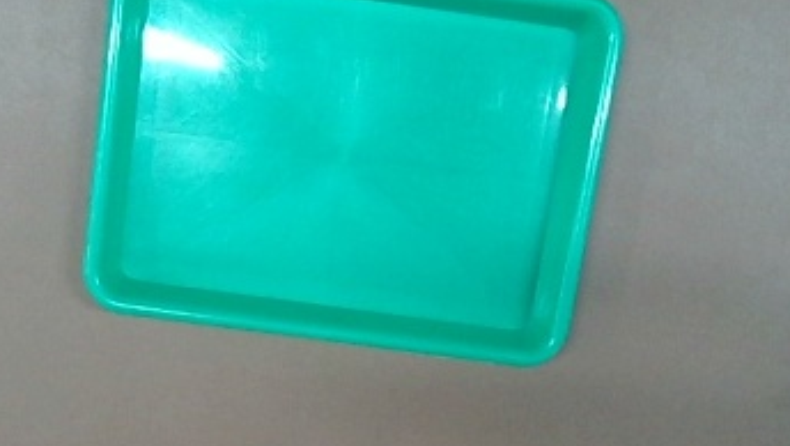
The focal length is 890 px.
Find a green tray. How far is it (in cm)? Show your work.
Location: (352, 150)
Opposite edges: (101, 117), (592, 185)
Size in pixels = sqrt((592 - 101)^2 + (185 - 117)^2) = 496 px
True size ≈ 33.4 cm
Depth = focal length * true size / size in pixels = 890 * 33.4 / 496 = 59.9 cm
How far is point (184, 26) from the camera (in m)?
0.605
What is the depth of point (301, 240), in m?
0.631
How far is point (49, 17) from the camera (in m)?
0.604
